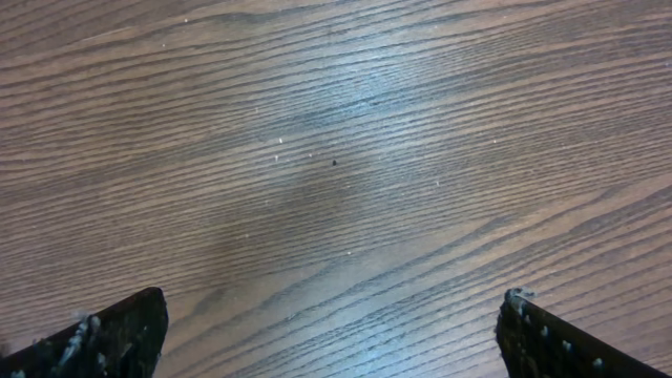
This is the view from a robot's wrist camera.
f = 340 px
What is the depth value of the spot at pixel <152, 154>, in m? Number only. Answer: 0.20
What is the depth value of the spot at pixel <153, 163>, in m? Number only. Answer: 0.20
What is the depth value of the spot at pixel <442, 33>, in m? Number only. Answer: 0.20
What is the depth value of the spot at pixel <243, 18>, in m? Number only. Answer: 0.20
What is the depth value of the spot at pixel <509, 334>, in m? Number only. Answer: 0.09
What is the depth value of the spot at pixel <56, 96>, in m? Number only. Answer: 0.20
